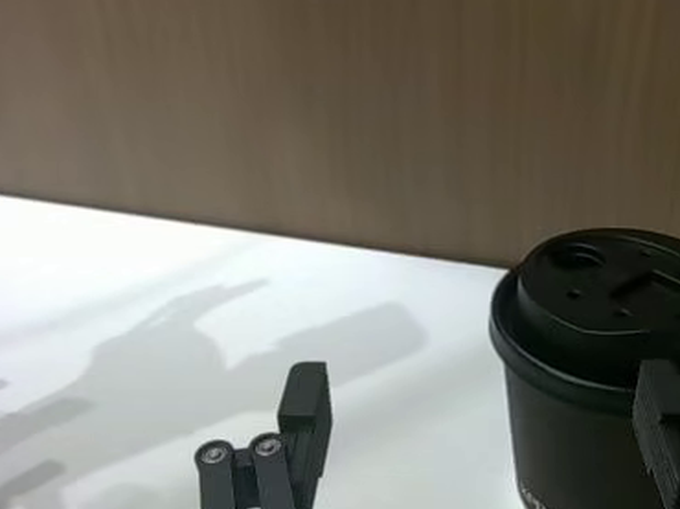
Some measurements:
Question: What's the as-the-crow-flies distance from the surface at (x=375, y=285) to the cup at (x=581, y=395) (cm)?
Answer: 25.0 centimetres

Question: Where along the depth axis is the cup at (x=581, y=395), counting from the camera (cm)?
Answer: 20.5 centimetres

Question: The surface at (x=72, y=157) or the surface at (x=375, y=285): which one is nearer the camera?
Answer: the surface at (x=375, y=285)

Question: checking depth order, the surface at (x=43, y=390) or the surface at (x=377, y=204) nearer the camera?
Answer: the surface at (x=43, y=390)

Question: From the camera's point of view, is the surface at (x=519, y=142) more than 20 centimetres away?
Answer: yes

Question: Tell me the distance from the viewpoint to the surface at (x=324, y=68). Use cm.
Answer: 43.1 centimetres

